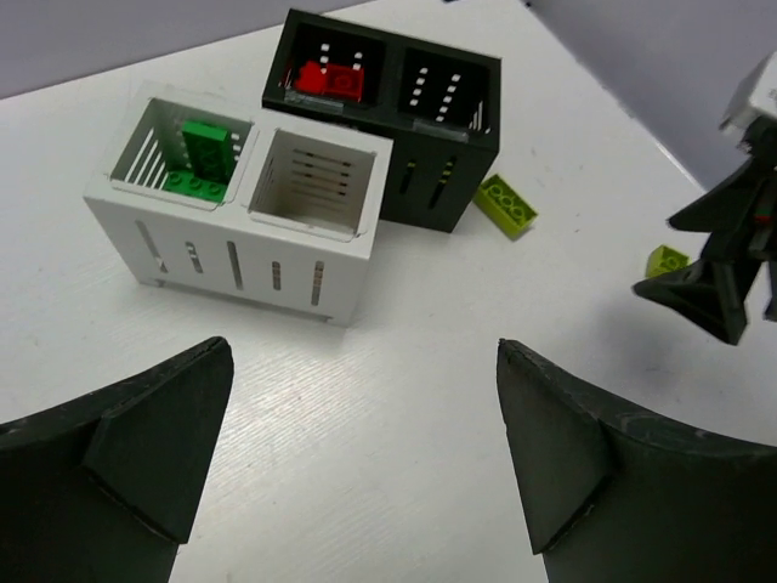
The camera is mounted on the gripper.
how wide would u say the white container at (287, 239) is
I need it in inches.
I'd say 7.2 inches.

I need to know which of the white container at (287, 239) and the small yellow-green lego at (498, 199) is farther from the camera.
The small yellow-green lego is farther.

